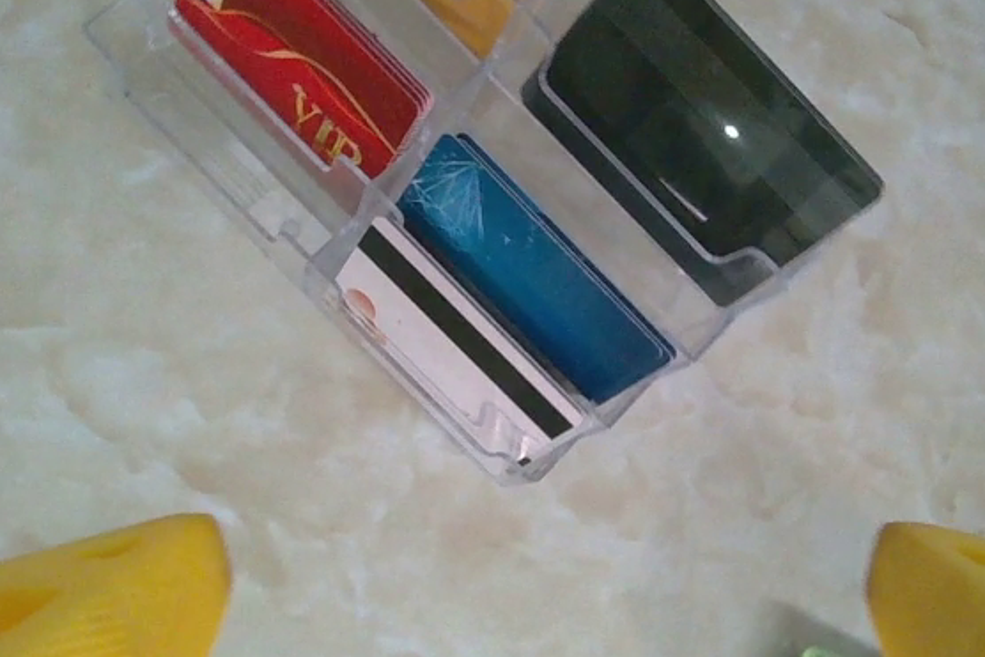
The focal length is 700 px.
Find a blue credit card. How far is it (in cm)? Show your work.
Pixel: (468, 215)
Edges: (421, 166), (637, 382)
Size in pixels = √((637 − 421)² + (382 − 166)²) = 305 px
True size ≈ 8.7 cm
Depth = focal length × true size / size in pixels = 700 × 8.7 / 305 = 20.0 cm
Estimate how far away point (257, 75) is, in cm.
20.9
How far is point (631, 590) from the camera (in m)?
0.252
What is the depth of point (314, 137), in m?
0.214
